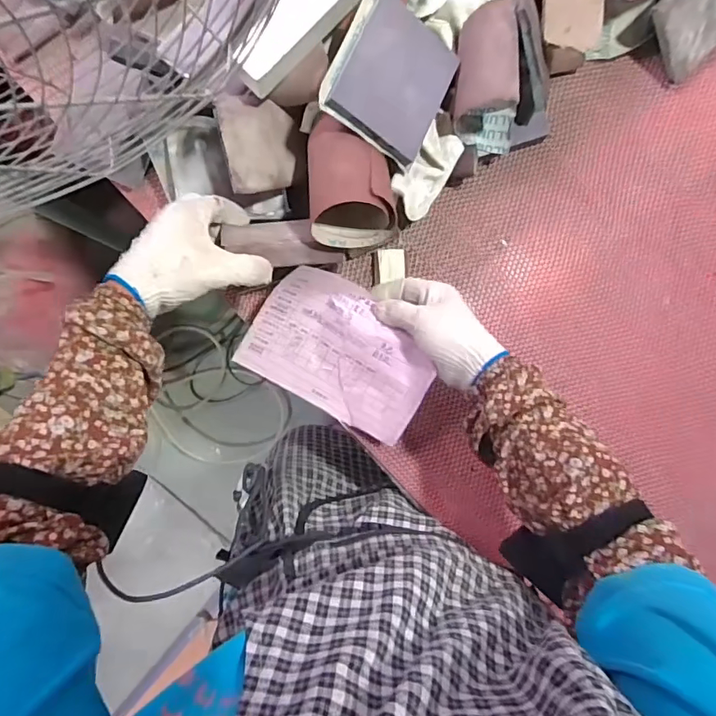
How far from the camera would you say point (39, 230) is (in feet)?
2.989

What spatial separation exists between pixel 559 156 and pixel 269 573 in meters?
0.550

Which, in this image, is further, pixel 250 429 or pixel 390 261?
pixel 250 429

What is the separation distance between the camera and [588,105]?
574 mm

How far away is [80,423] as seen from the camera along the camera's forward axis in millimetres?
362

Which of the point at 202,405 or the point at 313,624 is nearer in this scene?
the point at 313,624

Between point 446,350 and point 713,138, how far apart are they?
1.340 ft

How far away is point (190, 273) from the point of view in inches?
16.63

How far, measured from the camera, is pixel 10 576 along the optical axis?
0.289m

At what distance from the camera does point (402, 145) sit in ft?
1.546

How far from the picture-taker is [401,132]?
0.468 m

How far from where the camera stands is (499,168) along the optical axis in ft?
1.889

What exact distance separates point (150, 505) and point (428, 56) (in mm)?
1207

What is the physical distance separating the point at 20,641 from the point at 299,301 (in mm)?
367

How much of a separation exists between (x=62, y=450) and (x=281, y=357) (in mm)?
246

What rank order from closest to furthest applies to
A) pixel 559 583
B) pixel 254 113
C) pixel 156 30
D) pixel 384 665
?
1. pixel 384 665
2. pixel 559 583
3. pixel 254 113
4. pixel 156 30

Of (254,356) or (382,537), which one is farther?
(254,356)

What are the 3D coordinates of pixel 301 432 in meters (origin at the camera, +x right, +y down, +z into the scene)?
(-0.092, 0.121, 0.808)

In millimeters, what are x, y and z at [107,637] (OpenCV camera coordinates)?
(-627, 698, 1229)

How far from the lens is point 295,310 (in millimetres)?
537

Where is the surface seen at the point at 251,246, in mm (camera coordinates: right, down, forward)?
(-101, -105, 466)

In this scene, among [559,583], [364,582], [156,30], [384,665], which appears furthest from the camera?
[156,30]

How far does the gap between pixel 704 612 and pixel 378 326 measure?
0.344m
